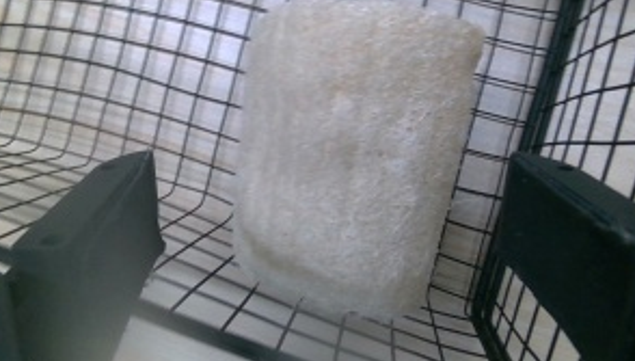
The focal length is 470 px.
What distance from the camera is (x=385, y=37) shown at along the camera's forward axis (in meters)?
0.11

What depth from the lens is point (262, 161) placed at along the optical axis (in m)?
0.12

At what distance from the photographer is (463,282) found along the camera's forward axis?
172mm

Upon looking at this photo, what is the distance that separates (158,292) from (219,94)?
85 mm

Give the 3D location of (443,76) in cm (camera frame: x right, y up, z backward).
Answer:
(3.0, 2.5, -11.4)

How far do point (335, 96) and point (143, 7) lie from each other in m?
0.12

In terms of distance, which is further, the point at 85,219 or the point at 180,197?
the point at 180,197

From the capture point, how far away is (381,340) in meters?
0.18

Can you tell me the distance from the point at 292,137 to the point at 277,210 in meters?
0.02

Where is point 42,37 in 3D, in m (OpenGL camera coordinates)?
(-0.121, 0.063, -0.194)

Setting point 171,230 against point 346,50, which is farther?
point 171,230

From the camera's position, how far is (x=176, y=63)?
18.4 cm

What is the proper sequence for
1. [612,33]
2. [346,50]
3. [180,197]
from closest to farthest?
[346,50], [612,33], [180,197]

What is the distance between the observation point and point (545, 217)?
85 millimetres

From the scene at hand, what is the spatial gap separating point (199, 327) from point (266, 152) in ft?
0.15

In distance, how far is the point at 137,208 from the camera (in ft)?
0.28

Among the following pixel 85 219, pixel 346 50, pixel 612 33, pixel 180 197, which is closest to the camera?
pixel 85 219

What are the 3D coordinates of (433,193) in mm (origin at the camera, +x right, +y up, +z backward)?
(29, -3, -120)

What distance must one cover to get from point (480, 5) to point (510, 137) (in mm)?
47

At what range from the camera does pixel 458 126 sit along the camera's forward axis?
0.398ft

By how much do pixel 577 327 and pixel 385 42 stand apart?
6.8cm

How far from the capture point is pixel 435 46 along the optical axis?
111 millimetres

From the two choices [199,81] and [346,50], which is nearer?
[346,50]
